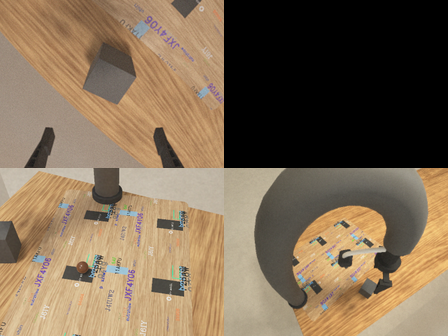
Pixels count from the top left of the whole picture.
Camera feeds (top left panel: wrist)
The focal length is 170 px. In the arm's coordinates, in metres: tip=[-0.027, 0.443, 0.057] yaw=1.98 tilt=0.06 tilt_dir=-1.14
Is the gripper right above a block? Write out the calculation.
Block: at (110, 74)
Spot straight below the gripper: (108, 85)
Error right in the image ≈ 0.003 m
Error up in the image ≈ 0.019 m
Image right, in the arm's axes = (cos(yaw), sin(yaw)) = (cos(1.98), sin(1.98)) = (-0.398, 0.917)
Image up, in the arm's axes = (-sin(yaw), cos(yaw)) = (-0.917, -0.398)
Move = error right × image right + error up × image up = 0.003 × (-0.398, 0.917) + 0.019 × (-0.917, -0.398) = (-0.019, -0.005) m
Target = tip + move = (-0.027, 0.443) + (-0.019, -0.005) = (-0.046, 0.438) m
Length of the move = √((-0.019)² + (-0.005)²) = 0.01965 m
Lined up (within 0.02 m)? 0.01965 < 0.02, so yes
